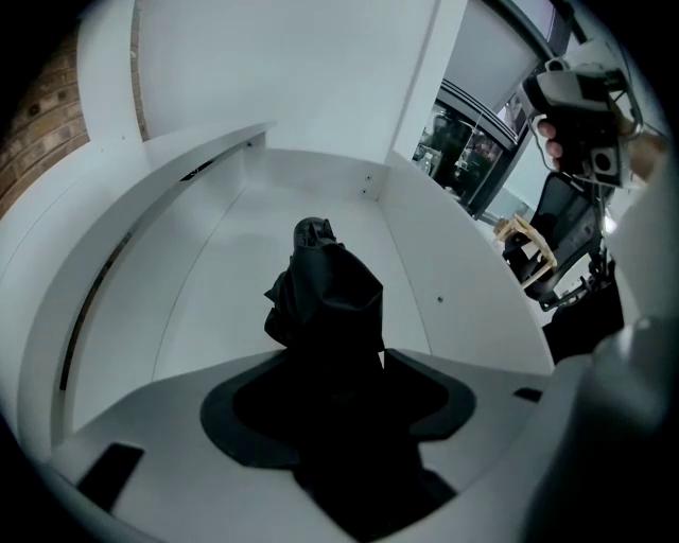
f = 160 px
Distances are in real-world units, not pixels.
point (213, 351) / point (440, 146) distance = 1.982 metres.
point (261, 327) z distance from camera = 0.143 metres.
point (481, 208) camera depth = 0.948 metres.
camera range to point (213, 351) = 0.118 metres.
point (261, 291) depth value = 0.165 metres.
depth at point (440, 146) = 1.157 metres.
